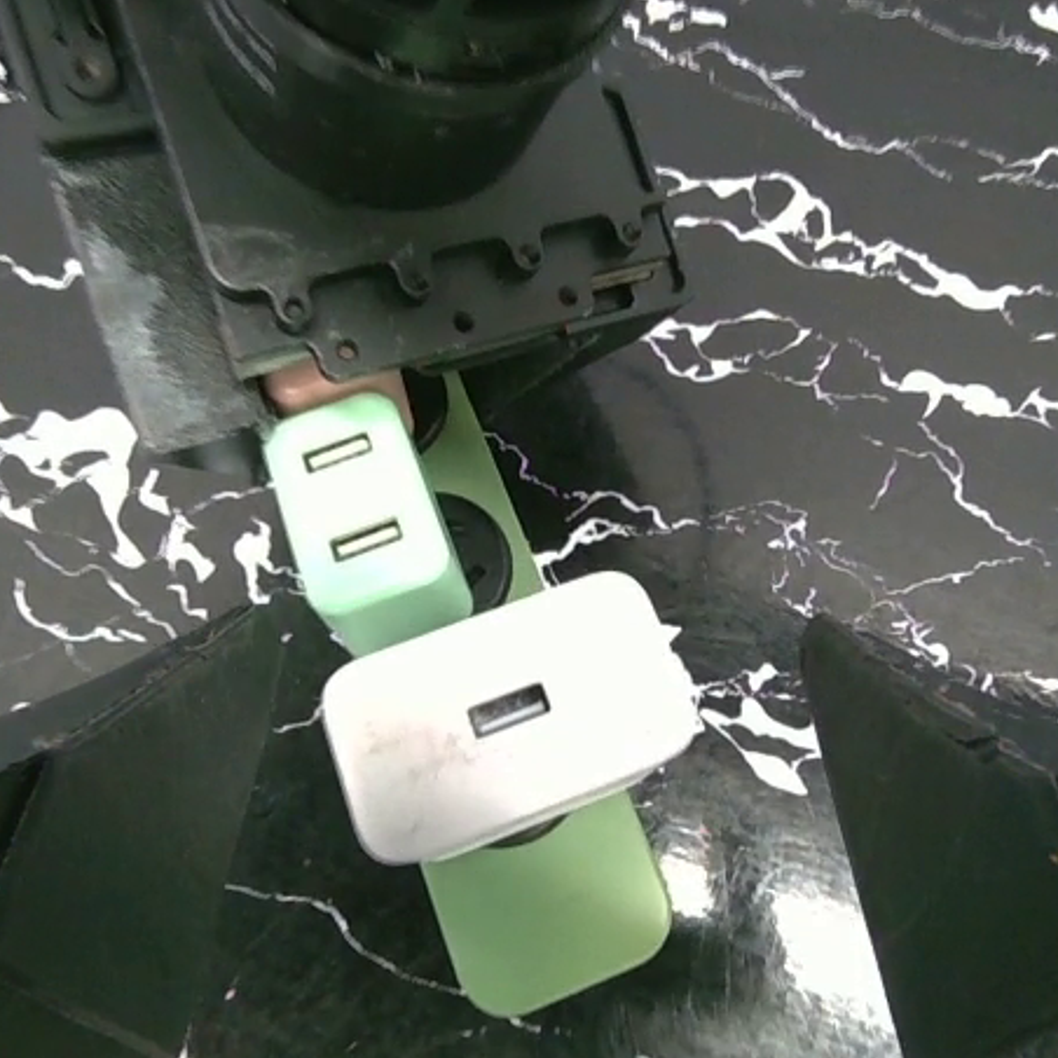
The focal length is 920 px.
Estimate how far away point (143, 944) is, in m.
0.101
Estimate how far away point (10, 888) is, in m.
0.076
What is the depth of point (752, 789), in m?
0.218
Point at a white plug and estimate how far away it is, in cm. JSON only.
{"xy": [473, 731], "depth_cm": 14.7}
